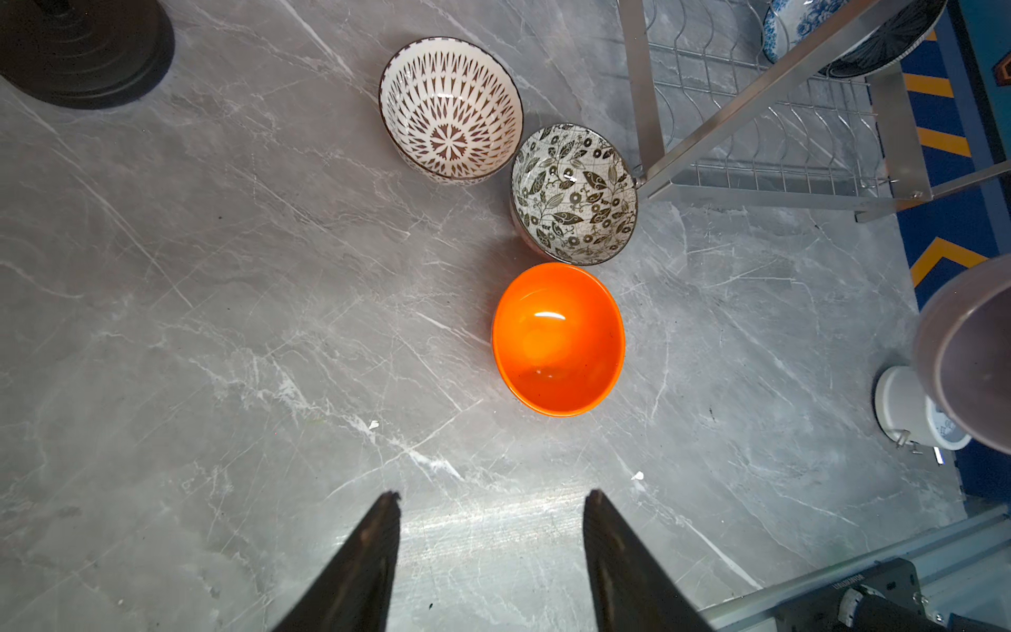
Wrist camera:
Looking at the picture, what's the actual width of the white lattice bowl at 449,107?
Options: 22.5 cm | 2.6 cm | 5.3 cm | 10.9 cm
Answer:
10.9 cm
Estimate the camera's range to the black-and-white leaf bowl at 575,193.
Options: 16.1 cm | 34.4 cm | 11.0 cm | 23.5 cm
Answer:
34.4 cm
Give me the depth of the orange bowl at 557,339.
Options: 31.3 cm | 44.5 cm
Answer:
31.3 cm
